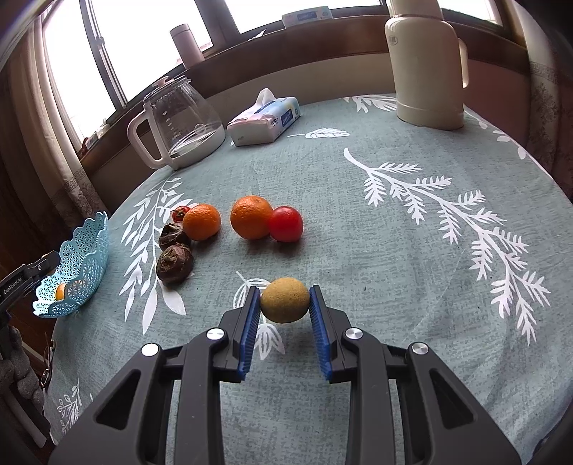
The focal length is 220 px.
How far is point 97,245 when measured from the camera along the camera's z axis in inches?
8.08

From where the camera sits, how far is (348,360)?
67mm

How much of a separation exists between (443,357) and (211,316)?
0.159m

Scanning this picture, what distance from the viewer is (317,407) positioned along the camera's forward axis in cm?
9.0

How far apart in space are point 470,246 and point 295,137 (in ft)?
0.958

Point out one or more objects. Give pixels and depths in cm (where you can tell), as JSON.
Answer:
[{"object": "basket", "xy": [77, 265]}, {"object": "yellowish round fruit", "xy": [285, 299], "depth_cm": 11.0}]

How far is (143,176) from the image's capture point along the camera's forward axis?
72.7cm

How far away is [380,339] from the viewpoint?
0.107 meters

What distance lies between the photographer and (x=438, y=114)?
0.231 m

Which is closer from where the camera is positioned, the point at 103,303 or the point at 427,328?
the point at 427,328

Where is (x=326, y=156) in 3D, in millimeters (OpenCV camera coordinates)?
(51, -97, 252)

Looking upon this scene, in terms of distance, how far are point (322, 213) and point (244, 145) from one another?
260mm

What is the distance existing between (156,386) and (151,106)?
47.9 cm

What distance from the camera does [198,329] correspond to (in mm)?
148

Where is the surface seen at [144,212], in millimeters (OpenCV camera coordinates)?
(-242, -41, 323)

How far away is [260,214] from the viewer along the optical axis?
179 mm

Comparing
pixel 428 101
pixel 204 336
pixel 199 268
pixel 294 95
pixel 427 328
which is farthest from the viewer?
pixel 294 95

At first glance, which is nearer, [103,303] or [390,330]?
[390,330]
